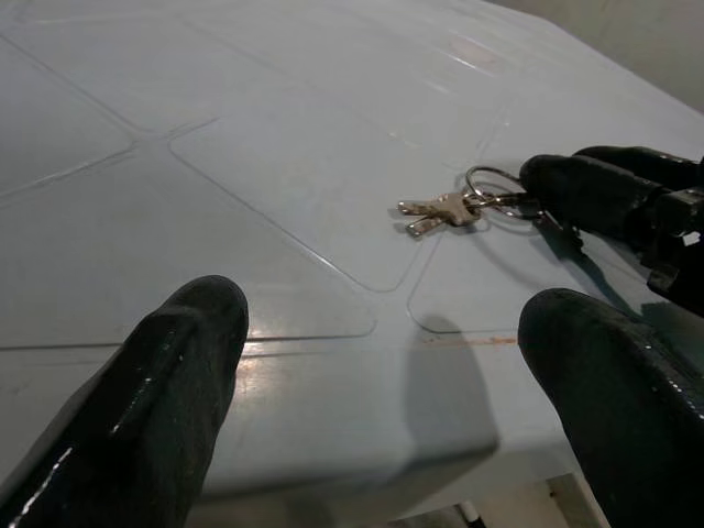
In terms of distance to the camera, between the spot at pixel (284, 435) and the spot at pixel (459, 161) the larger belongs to the spot at pixel (459, 161).
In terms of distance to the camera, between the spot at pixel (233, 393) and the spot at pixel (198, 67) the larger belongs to the spot at pixel (198, 67).
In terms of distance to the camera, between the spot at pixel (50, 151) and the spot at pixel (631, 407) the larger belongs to the spot at pixel (50, 151).
